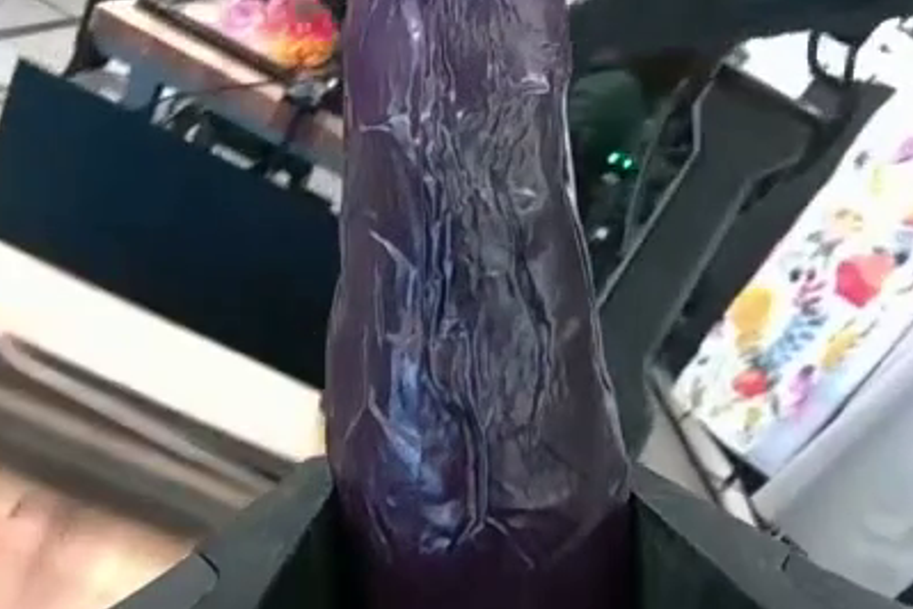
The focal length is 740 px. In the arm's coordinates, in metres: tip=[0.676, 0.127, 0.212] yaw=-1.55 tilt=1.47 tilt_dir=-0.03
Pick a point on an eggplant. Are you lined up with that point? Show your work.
Eggplant: pixel (474, 339)
Where the gripper would land, going straight down: below the image
Error right in the image: about -0.016 m
Error up in the image: about -0.014 m, after correcting for the viewing angle (in raw pixels, the point is above the landing spot)
Image right, in the arm's axes = (cos(yaw), sin(yaw)) = (cos(-1.55), sin(-1.55)) = (0.021, -1.000)
Image up, in the arm's axes = (-sin(yaw), cos(yaw)) = (1.000, 0.021)
Move = error right * image right + error up * image up = -0.016 * (0.021, -1.000) + (-0.014) * (1.000, 0.021) = (-0.014, 0.016) m
Goal = tip + move = (0.676, 0.127) + (-0.014, 0.016) = (0.662, 0.143) m
Length of the move = sqrt((-0.014)^2 + 0.016^2) = 0.021 m
Lined up (within 0.02 m)? 0.021 >= 0.02, so no
